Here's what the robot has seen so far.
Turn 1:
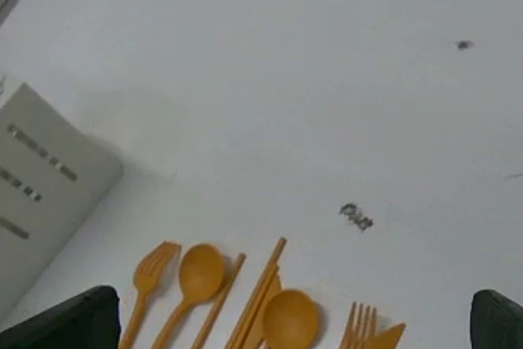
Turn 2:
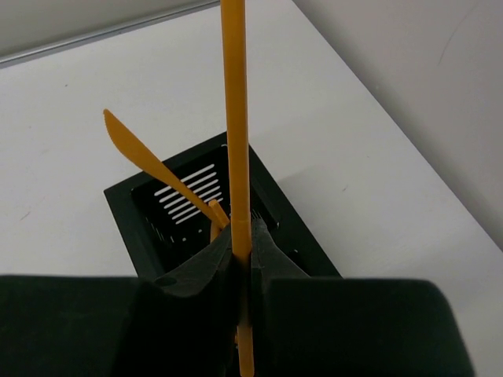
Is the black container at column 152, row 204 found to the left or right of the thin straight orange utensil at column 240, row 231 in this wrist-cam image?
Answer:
left
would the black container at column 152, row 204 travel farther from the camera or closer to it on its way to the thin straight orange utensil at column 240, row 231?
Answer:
closer
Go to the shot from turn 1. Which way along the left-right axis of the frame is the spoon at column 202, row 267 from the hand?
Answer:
left
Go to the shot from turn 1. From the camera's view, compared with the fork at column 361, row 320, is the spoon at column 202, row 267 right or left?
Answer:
left
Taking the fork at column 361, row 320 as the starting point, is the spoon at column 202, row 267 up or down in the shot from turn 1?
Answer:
up
